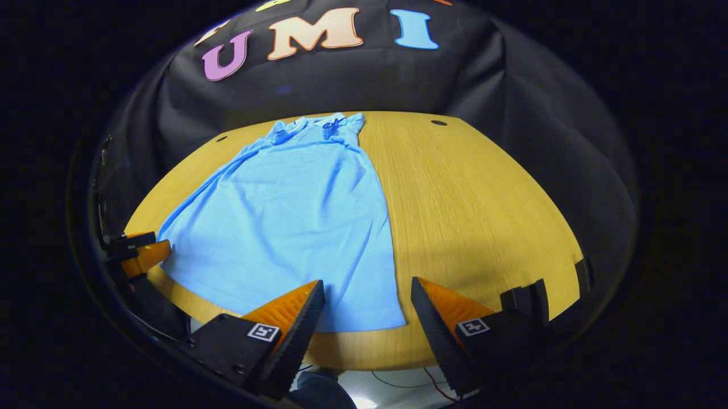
Question: Work out how far the point at (230, 295) is from the camera's viewpoint. Use centimetres.
Answer: roughly 13 centimeters

Question: Tell me if the point at (428, 321) is beyond 4 centimeters from the camera.
Answer: yes

Question: Guess how far the point at (358, 165) is from the lens. Use centimetres.
Answer: roughly 29 centimeters

